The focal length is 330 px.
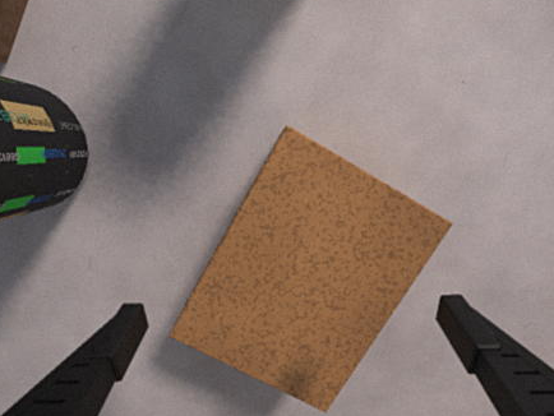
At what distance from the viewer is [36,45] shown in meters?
0.17

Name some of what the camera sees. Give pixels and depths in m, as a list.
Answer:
- box [308,271]: 0.142 m

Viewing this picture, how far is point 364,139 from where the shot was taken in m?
0.18

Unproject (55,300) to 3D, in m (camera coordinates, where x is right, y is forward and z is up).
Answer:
(-0.130, 0.192, -0.054)

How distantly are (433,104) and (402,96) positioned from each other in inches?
0.69

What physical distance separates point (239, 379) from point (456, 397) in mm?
140

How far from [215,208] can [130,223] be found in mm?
48

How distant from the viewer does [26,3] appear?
162 mm

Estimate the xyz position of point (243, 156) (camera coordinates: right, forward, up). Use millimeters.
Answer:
(-19, 179, 29)

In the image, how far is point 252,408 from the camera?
0.21m

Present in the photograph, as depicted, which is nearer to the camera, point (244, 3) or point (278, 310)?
point (278, 310)

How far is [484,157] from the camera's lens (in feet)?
0.60

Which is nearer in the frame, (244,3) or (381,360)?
(244,3)

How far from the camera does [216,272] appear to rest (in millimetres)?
141

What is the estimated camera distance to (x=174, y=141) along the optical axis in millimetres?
177

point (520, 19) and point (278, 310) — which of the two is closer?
point (278, 310)

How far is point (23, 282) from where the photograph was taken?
18.9 centimetres

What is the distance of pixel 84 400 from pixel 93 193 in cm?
14.0
